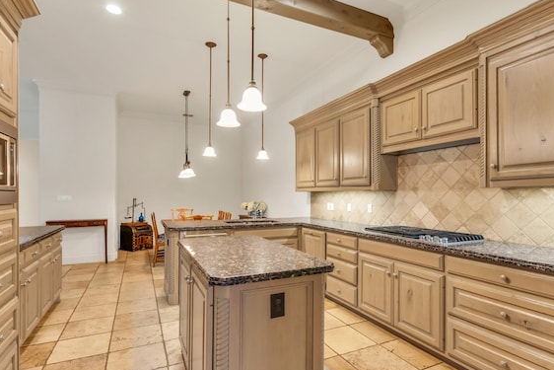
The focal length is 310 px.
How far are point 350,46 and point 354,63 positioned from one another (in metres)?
0.21

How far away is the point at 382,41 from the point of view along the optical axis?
10.9ft

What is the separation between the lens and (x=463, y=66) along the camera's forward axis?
2388 mm

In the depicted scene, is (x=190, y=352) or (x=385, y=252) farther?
(x=385, y=252)

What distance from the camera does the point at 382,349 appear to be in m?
2.41

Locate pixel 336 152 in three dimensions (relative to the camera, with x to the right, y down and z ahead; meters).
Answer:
(0.73, -0.39, 3.77)

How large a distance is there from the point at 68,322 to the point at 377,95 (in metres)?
3.78

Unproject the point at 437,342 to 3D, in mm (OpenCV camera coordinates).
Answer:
(1164, 1146, 2197)

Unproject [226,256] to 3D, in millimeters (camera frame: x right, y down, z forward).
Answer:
(-292, 411, 1778)

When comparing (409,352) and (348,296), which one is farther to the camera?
(348,296)

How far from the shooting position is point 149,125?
7.29 metres

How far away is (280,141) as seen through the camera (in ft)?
19.7

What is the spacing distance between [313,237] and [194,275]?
214 centimetres

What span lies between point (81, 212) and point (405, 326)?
5438 millimetres

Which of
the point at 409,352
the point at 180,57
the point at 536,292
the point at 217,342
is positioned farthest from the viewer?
the point at 180,57

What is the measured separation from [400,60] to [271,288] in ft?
9.61

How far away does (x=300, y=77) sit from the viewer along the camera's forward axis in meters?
4.91

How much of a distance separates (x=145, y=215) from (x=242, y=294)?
6.47m

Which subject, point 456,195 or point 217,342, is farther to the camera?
point 456,195

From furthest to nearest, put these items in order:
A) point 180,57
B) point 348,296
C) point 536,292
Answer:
point 180,57 > point 348,296 > point 536,292

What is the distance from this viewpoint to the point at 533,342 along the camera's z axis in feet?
5.45

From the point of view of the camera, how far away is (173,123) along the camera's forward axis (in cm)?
752

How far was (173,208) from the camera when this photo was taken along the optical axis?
24.5 feet
